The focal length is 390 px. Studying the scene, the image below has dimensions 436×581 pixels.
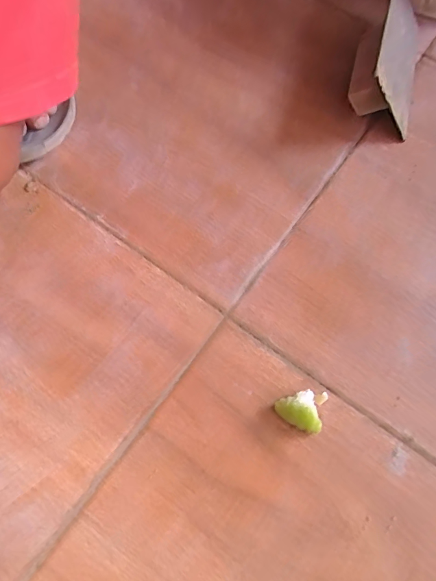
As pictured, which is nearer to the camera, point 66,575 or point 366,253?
point 66,575

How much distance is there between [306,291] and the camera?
35.1 cm

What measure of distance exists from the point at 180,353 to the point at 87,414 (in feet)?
0.28

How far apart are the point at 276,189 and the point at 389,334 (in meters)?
0.17

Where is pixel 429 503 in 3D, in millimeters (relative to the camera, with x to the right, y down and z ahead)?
(159, 160, 294)

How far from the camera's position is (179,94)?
1.381ft

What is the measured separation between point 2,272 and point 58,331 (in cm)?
7.6

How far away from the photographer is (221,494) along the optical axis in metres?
0.29

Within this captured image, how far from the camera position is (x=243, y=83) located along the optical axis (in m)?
0.44

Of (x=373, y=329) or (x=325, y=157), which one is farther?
(x=325, y=157)

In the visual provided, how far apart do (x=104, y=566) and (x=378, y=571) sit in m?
0.19

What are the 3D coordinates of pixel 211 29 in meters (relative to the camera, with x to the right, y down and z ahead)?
(-0.008, -0.309, 0.462)

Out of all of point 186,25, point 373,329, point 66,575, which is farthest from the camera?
point 186,25

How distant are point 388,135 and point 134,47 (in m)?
0.30

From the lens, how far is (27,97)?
26.2 centimetres

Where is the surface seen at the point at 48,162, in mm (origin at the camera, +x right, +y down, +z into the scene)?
(-166, -125, 383)

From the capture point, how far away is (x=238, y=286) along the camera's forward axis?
352mm

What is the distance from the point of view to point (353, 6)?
0.49 meters

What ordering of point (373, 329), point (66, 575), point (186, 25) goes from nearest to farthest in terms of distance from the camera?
1. point (66, 575)
2. point (373, 329)
3. point (186, 25)

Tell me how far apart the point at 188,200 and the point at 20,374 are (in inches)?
8.37

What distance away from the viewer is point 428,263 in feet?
1.20

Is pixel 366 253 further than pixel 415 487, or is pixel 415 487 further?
pixel 366 253

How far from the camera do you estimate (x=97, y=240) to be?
1.172 feet
